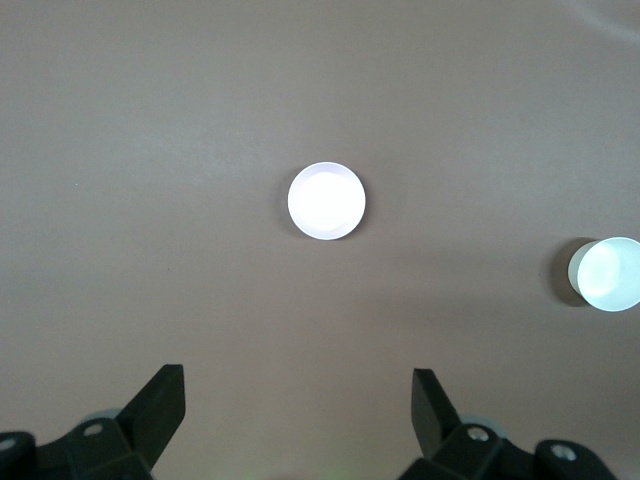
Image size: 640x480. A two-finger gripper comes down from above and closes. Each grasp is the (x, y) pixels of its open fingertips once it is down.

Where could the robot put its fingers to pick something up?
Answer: [[318, 154], [320, 186]]

